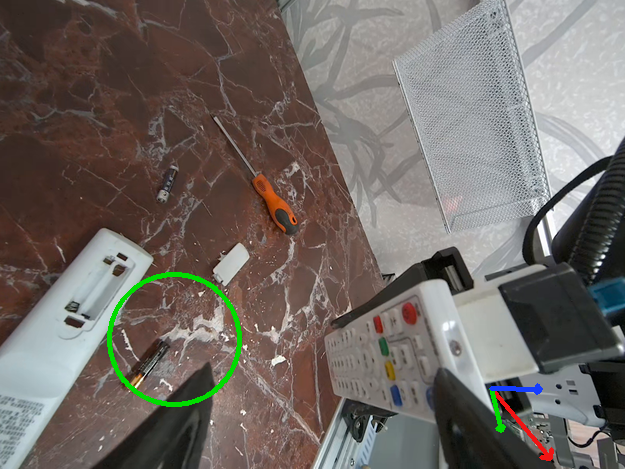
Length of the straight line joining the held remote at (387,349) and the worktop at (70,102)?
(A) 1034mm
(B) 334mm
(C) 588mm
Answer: B
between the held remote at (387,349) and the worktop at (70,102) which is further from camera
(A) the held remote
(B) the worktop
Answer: B
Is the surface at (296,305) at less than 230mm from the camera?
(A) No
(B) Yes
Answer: A
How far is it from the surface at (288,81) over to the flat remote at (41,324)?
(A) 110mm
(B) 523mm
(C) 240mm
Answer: B
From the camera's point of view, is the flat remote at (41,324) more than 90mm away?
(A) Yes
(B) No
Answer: A
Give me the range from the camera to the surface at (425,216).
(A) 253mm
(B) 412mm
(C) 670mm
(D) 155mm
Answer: C
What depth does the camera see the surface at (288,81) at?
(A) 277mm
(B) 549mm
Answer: B
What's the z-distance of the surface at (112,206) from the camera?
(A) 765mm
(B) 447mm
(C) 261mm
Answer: C
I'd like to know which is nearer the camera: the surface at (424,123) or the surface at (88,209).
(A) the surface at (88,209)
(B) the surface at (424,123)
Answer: A
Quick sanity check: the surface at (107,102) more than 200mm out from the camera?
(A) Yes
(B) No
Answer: A
